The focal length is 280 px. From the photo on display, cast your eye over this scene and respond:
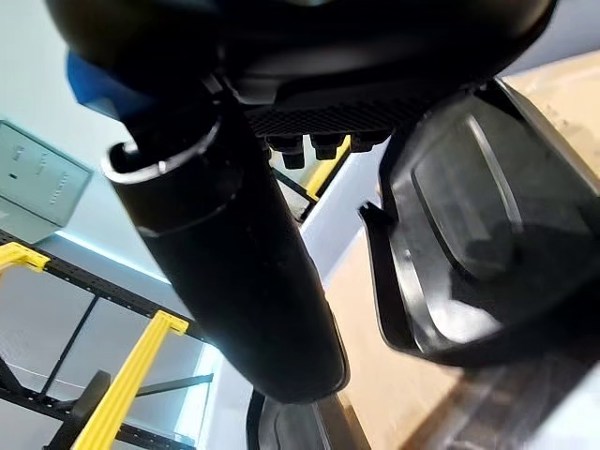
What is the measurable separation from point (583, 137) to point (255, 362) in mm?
241

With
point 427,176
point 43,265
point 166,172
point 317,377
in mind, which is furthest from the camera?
point 43,265

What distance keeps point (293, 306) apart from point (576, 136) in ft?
0.768

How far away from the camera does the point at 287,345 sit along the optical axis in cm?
6.5

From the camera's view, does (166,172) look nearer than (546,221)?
Yes

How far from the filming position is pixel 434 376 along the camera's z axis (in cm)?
19.3

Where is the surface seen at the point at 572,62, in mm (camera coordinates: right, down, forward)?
(212, -131, 215)

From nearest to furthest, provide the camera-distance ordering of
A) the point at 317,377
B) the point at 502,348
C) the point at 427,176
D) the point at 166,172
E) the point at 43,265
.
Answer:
1. the point at 166,172
2. the point at 317,377
3. the point at 502,348
4. the point at 427,176
5. the point at 43,265

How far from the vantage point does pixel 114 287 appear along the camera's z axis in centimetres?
78.7

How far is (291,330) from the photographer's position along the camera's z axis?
0.064 meters

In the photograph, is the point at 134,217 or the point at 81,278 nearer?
the point at 134,217

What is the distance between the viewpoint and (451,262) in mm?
207

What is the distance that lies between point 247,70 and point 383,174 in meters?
0.281

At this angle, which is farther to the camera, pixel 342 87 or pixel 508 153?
pixel 508 153

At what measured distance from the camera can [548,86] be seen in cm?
22.4

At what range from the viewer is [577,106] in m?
0.195

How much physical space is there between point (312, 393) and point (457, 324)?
14.8 cm

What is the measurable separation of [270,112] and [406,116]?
0.100ft

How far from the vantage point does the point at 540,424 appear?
0.436 ft

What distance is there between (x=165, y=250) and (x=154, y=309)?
0.857 meters

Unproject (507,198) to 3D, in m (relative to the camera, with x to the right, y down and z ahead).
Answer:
(0.140, -0.023, 0.190)

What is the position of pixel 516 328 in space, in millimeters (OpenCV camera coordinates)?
(105, 46, 137)

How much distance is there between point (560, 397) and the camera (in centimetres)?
13.1
